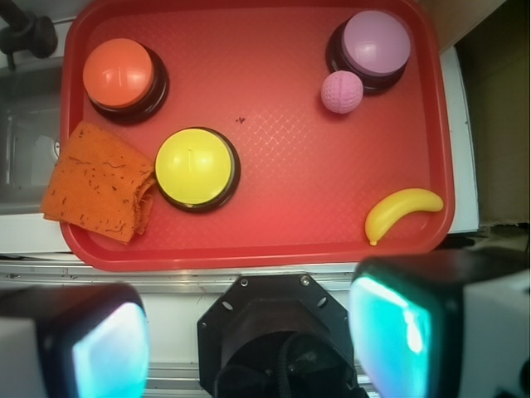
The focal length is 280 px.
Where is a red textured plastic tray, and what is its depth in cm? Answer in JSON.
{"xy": [242, 61], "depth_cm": 29.3}
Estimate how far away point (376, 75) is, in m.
0.27
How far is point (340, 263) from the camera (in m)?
0.29
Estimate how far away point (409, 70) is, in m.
0.30
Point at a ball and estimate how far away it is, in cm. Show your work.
Pixel: (342, 90)
Endpoints: (342, 70), (342, 113)
Size in pixels = 113 - 70 = 43 px
Actual size: about 4.1 cm
Distance = focal length * actual size / size in pixels = 280 * 4.1 / 43 = 26.7 cm
